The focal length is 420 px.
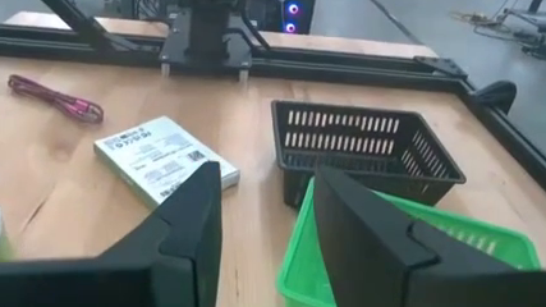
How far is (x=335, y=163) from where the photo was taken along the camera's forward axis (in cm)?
43.7

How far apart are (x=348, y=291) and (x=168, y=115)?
16.25 inches

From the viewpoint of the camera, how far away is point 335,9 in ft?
12.05

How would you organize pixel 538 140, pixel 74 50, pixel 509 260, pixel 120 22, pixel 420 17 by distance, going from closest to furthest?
pixel 509 260 < pixel 74 50 < pixel 120 22 < pixel 538 140 < pixel 420 17

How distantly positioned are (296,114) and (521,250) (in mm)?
219

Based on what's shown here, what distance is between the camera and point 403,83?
1.992 ft

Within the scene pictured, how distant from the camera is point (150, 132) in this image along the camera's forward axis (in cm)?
41.0

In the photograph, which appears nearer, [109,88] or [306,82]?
[109,88]

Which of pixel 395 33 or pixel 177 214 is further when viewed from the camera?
pixel 395 33

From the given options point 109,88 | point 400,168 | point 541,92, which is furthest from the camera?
point 541,92

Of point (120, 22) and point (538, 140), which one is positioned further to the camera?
point (538, 140)

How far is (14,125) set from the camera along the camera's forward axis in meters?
0.41

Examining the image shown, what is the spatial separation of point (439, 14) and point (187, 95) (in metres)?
4.09

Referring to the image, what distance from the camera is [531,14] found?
3.81 meters

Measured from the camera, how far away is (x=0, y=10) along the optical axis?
2655 millimetres

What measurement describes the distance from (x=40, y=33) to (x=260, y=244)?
0.46 meters

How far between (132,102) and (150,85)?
5.1cm

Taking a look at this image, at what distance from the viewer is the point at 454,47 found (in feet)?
11.05

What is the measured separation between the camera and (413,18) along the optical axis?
12.473 feet

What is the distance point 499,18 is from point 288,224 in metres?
4.26

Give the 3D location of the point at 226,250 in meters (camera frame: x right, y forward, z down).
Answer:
(-0.036, 0.326, 0.074)

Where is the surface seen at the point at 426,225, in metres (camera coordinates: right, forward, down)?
(0.028, 0.079, 0.013)

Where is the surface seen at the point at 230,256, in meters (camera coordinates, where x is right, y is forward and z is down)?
(-0.033, 0.322, 0.078)
